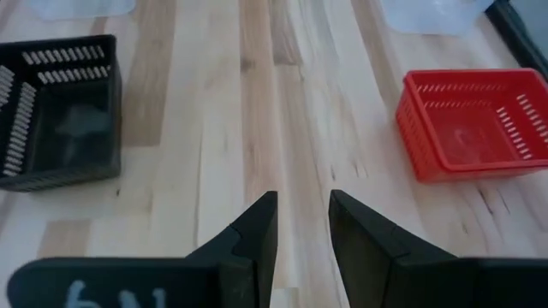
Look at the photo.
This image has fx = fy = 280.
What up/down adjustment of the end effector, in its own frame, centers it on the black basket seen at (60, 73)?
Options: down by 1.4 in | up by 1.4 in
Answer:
up by 1.4 in
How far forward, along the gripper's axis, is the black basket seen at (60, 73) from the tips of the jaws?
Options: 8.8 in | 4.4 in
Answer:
8.8 in
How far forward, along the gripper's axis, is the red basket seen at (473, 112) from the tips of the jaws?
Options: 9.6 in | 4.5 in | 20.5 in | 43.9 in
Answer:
9.6 in
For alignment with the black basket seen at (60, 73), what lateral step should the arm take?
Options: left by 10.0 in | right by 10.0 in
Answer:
left by 10.0 in
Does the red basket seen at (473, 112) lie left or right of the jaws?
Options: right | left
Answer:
right
